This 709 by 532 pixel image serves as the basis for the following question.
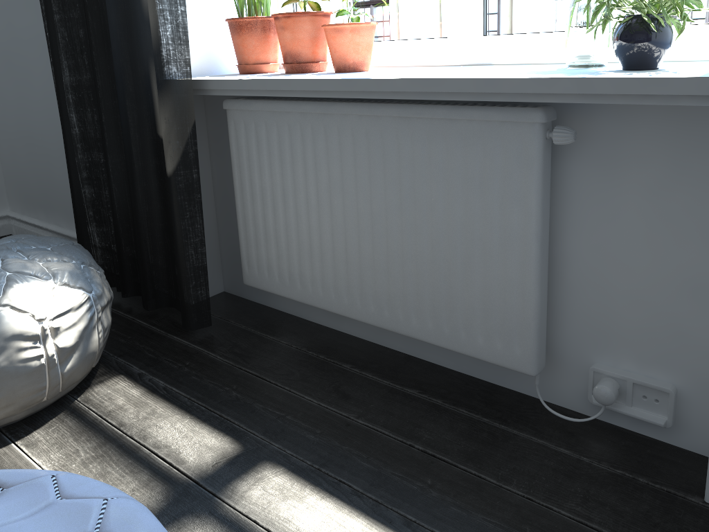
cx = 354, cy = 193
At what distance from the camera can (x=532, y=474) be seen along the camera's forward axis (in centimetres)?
121

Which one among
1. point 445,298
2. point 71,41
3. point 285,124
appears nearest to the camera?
point 445,298

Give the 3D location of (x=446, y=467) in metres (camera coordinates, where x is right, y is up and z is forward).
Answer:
(0.19, -0.56, 1.24)

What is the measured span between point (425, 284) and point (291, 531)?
62 centimetres

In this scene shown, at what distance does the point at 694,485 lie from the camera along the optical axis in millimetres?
1159

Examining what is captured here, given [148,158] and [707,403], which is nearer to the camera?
[707,403]

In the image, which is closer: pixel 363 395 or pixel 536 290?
pixel 536 290

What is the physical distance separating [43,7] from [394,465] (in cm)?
187

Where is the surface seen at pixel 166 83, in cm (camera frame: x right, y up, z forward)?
(-52, 31, 169)

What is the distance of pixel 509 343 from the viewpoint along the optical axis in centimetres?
137

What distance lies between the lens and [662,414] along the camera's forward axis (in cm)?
126

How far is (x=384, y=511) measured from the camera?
113 cm

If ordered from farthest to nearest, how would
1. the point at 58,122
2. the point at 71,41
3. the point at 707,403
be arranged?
1. the point at 58,122
2. the point at 71,41
3. the point at 707,403

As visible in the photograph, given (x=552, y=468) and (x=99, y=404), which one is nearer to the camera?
(x=552, y=468)

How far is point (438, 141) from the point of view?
138 centimetres

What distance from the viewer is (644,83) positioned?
1025 mm

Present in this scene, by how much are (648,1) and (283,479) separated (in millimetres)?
1153

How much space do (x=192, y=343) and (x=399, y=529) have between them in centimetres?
94

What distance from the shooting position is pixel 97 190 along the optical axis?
83.9 inches

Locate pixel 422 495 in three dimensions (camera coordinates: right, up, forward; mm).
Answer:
(131, -580, 1170)

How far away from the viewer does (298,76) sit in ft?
5.43

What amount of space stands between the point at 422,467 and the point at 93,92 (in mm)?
1535

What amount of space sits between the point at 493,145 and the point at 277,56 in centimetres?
97
